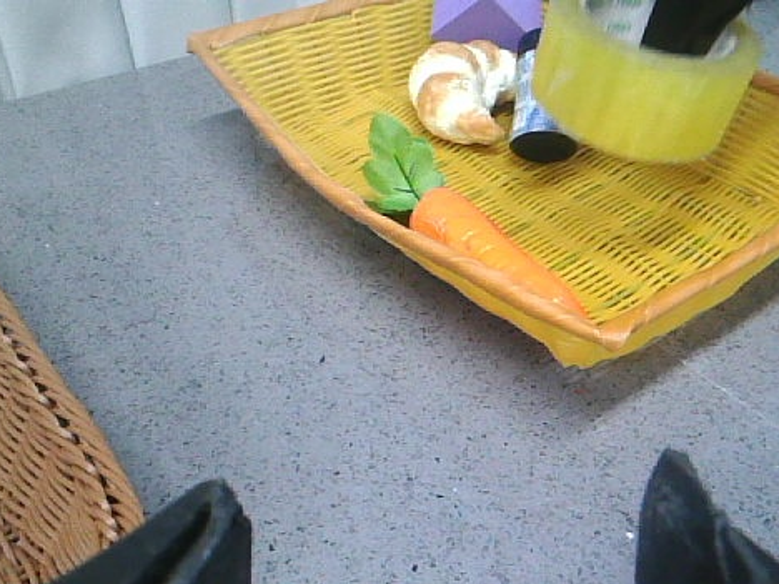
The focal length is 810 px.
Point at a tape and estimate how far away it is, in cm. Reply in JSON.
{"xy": [638, 103], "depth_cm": 39.1}
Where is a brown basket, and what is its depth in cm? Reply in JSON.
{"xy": [32, 494], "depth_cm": 32.2}
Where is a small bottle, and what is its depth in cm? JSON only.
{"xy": [538, 140], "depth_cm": 54.3}
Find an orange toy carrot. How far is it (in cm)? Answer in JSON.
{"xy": [405, 178], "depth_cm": 49.1}
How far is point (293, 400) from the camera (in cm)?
41.2
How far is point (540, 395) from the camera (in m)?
0.420
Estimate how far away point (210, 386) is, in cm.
41.8
